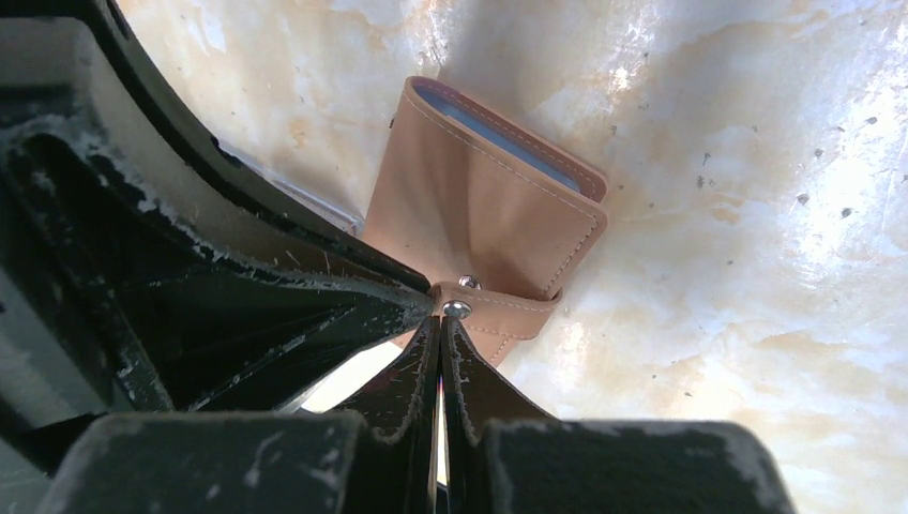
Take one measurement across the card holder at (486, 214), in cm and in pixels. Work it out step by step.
Physical size ≈ 7.4 cm
Edges: (380, 168), (565, 280)
Size in the image = √((565 - 380)² + (280 - 168)²) = 216 px
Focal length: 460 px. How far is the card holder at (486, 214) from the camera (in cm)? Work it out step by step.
Depth = focal length · physical size / size in the image = 460 · 7.4 / 216 = 15.8 cm
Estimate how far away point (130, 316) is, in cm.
7.6
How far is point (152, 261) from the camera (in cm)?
7.6
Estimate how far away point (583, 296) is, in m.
0.170
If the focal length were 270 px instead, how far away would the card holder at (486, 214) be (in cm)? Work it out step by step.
Depth = focal length · physical size / size in the image = 270 · 7.4 / 216 = 9.2 cm
